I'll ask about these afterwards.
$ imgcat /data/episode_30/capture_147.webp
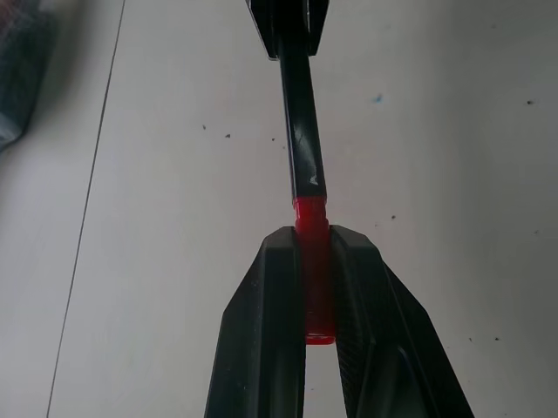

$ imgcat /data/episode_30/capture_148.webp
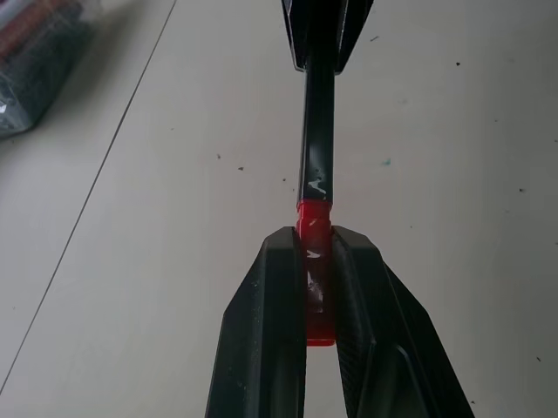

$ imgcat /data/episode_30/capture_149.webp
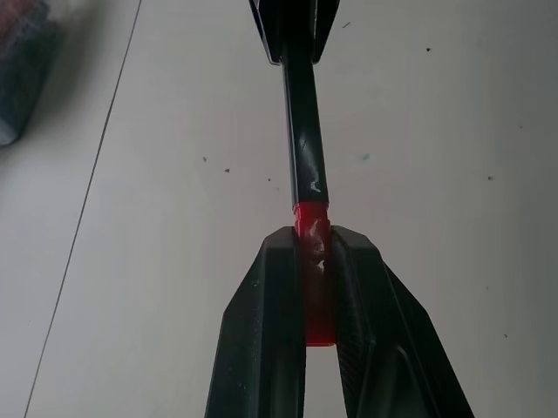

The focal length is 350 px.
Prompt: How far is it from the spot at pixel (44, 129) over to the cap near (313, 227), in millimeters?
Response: About 292 millimetres, straight-line.

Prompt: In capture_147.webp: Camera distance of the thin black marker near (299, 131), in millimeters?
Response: I'd estimate 101 millimetres.

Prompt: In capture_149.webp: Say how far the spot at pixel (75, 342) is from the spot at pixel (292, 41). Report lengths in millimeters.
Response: 190 millimetres

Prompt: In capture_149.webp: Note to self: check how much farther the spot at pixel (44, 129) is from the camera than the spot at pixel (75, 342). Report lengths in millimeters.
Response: By about 98 millimetres.

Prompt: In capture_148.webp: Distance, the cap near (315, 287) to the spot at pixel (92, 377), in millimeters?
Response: Around 131 millimetres, point to point.

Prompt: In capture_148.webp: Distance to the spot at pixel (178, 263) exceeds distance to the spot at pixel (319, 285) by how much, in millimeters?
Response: Approximately 84 millimetres.

